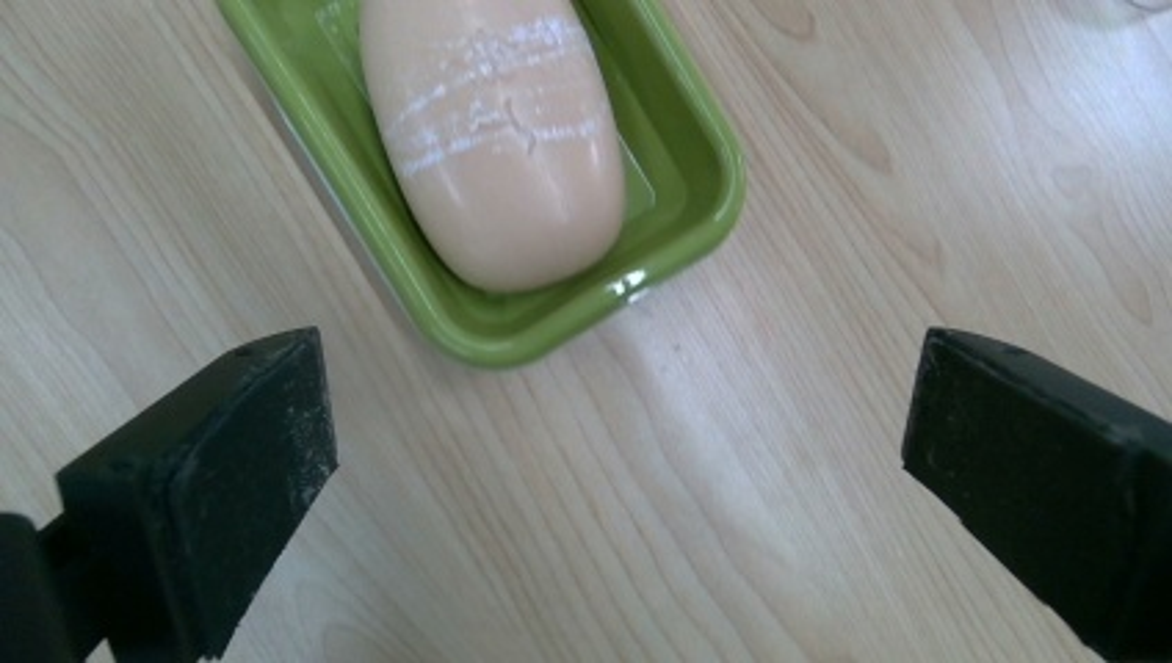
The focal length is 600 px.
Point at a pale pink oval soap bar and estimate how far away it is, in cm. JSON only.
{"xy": [485, 89], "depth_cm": 14.1}
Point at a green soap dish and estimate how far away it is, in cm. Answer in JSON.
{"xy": [498, 330], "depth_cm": 15.2}
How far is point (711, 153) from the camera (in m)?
0.155
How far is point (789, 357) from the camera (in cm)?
19.2
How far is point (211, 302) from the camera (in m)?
0.170
